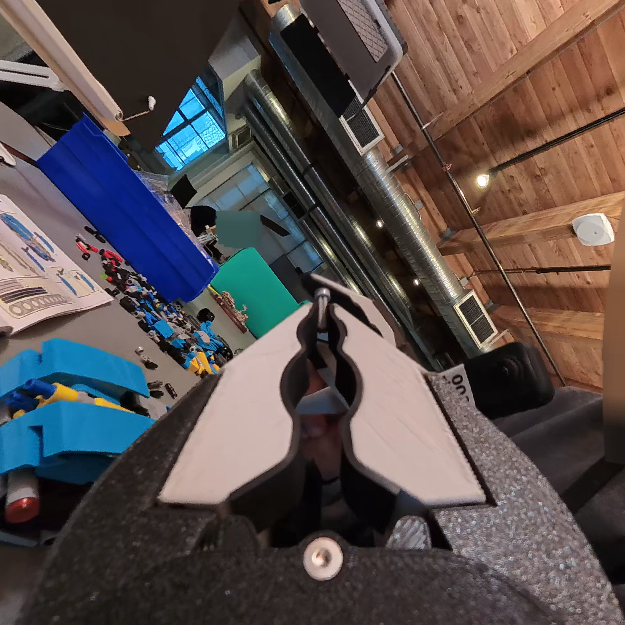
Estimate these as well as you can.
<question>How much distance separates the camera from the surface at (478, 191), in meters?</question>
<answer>Close to 3.854 m.</answer>
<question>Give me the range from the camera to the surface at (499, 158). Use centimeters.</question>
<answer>Depth: 335.0 cm.</answer>
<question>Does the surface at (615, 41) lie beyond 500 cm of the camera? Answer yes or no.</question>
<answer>no</answer>
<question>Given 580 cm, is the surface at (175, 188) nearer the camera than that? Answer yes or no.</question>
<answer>yes</answer>
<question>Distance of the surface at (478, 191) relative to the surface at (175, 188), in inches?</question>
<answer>It's about 125.1 in.</answer>
